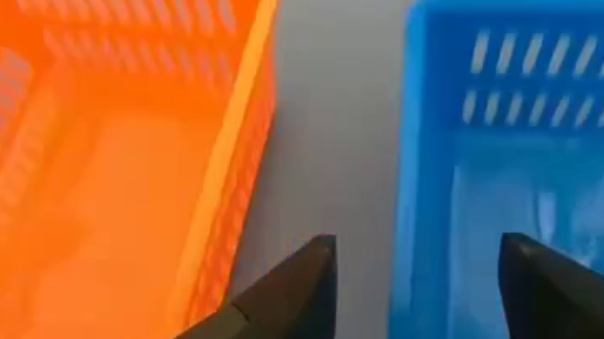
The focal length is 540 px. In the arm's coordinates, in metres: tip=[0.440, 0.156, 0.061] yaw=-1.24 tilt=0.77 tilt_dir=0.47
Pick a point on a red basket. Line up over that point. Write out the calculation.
Red basket: at (47, 145)
Going straight down, the gripper lands at: (423, 292)
Gap right in the picture ≈ -0.124 m
Gap up in the picture ≈ 0.049 m
Picture right, in the arm's axes = (cos(yaw), sin(yaw)) = (cos(-1.24), sin(-1.24)) = (0.325, -0.946)
Picture up, in the arm's axes = (-sin(yaw), cos(yaw)) = (0.946, 0.325)
Move = gap right × picture right + gap up × picture up = -0.124 × (0.325, -0.946) + 0.049 × (0.946, 0.325) = (0.006, 0.133) m
Goal = tip + move = (0.440, 0.156) + (0.006, 0.133) = (0.446, 0.289) m
Distance to move = √(0.006² + 0.133²) = 0.133 m
Lined up before the move (within 0.02 m)? 0.133 ≥ 0.02, so no
